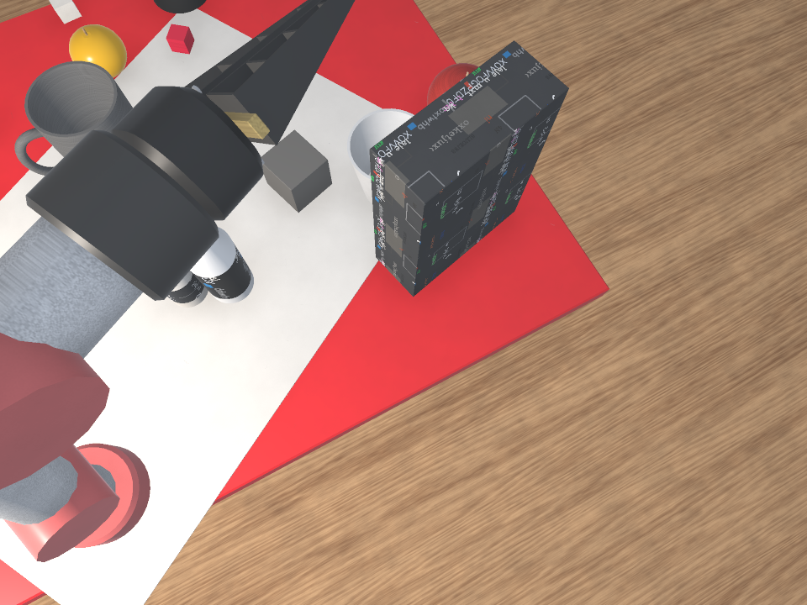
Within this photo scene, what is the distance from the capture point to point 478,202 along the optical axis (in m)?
0.540

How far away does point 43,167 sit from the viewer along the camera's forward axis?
637 millimetres

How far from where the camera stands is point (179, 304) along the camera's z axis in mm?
629

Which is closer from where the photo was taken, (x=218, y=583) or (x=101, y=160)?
(x=101, y=160)

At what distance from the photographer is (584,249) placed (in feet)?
5.073

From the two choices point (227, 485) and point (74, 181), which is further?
point (227, 485)

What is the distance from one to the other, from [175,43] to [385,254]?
392 millimetres

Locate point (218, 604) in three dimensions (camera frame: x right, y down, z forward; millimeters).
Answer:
(-399, 654, 1267)

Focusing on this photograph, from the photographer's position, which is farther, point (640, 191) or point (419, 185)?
point (640, 191)

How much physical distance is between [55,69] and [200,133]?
463 mm

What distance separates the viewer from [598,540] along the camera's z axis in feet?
4.343

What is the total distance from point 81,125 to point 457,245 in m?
0.455

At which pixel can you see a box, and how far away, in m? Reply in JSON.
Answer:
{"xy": [460, 165], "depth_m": 0.448}

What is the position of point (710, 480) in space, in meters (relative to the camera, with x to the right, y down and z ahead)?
(0.719, 0.416, 1.370)

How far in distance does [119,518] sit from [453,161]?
43.6 centimetres

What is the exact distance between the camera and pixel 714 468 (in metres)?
1.379

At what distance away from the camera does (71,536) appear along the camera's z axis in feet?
1.563

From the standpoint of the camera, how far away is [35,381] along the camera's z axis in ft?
0.758
